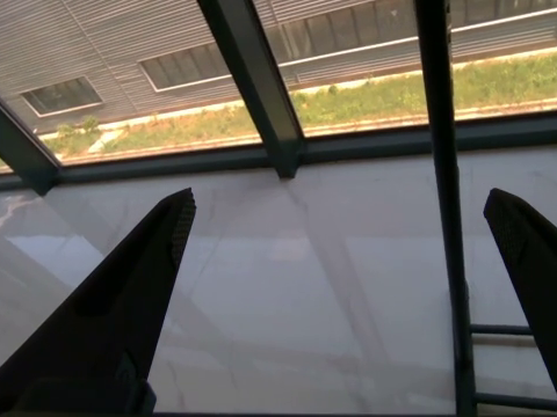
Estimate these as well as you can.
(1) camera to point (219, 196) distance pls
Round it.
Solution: 22 in.
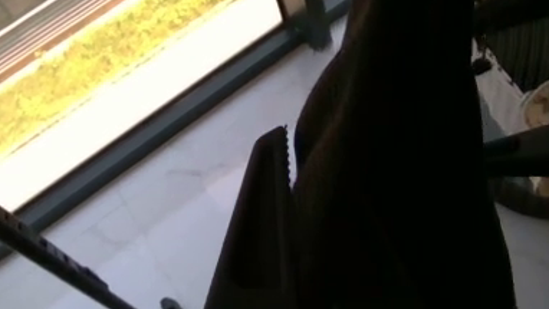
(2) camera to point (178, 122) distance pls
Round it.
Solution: 52 in.
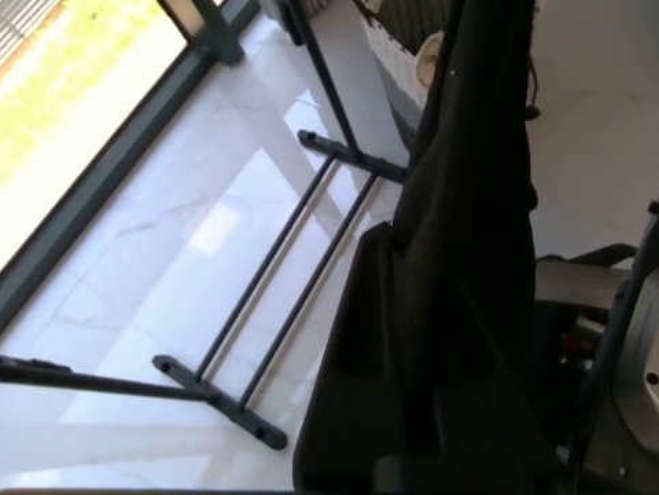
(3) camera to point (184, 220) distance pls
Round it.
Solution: 45 in.
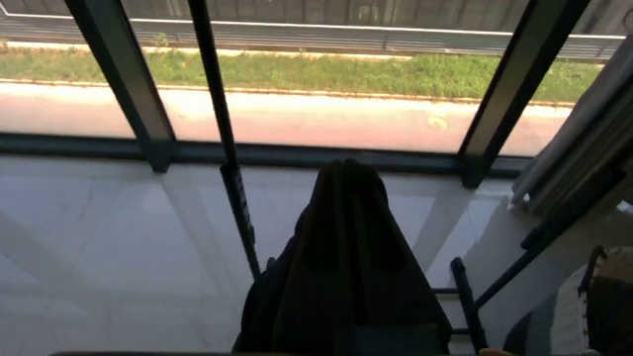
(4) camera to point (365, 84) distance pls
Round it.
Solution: 48 in.
